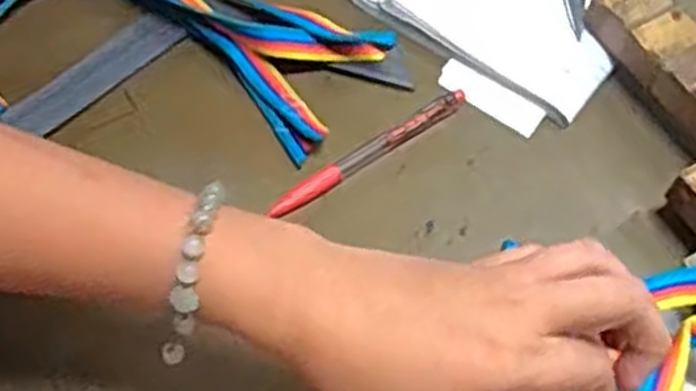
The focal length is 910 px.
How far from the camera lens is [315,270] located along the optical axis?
0.319 meters

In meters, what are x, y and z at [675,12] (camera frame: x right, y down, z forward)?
(0.180, -0.101, 0.509)

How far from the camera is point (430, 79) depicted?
522 millimetres

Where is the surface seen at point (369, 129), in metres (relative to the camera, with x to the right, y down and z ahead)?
(0.011, -0.036, 0.501)

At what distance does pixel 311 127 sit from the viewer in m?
0.494

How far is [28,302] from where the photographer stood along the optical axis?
1.437 ft

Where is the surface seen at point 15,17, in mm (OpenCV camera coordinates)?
(-198, -105, 534)

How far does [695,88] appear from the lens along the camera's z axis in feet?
1.567

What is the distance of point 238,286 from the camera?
0.318 m

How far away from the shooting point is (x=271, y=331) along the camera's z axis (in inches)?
12.53

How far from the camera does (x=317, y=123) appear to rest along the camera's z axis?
49.6cm

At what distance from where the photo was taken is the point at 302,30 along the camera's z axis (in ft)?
1.671
